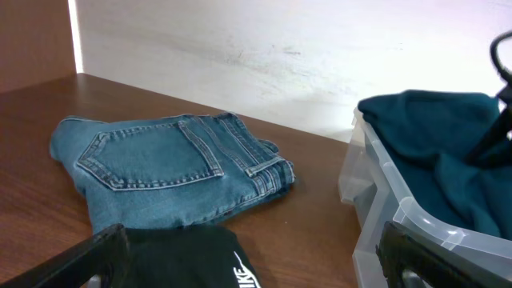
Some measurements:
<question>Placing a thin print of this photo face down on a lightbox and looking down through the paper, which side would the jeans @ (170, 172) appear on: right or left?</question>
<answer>right</answer>
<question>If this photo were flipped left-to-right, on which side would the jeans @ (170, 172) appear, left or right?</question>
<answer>right</answer>
